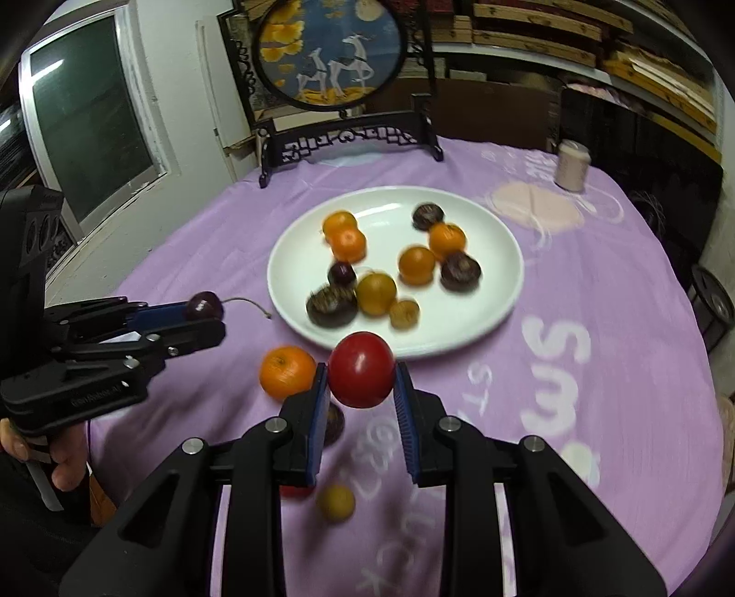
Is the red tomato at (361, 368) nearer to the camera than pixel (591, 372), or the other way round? The red tomato at (361, 368) is closest.
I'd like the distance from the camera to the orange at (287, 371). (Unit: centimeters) Close to 19.6 cm.
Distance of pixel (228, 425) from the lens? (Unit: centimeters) It's roughly 19.8 cm from the lens.
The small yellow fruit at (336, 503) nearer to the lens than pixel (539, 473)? no
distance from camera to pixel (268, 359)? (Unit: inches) Pixel (268, 359) sits about 8.0 in away.
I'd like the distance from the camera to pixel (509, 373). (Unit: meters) 0.202 m from the camera.
